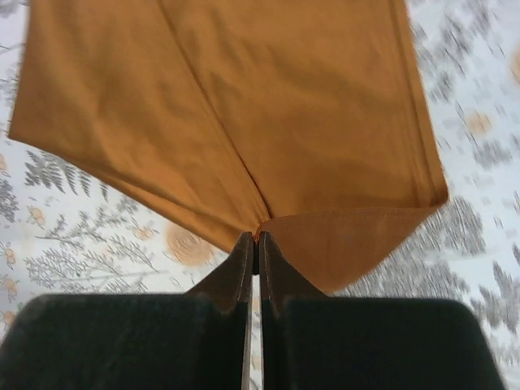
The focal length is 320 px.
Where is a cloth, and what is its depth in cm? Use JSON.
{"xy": [271, 115], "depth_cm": 23.1}
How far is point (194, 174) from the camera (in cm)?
24.8
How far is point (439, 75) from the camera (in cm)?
20.7
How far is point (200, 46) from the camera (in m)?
0.23
